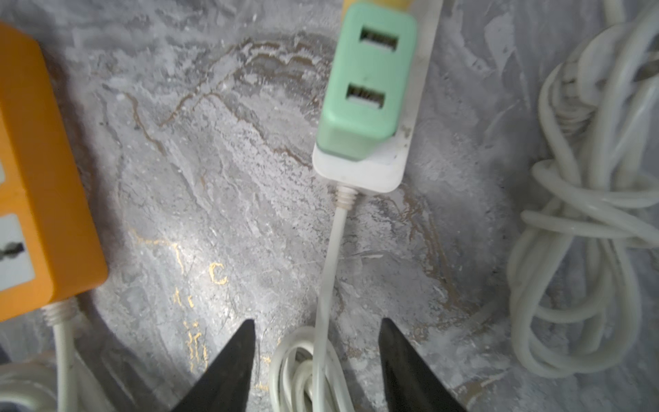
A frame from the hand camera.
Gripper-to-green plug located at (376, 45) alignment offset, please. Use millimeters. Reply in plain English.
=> Needs 17 millimetres to the right and 97 millimetres up to point at the green plug located at (376, 45).
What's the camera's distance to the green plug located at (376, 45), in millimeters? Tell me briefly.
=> Depth: 75 millimetres.
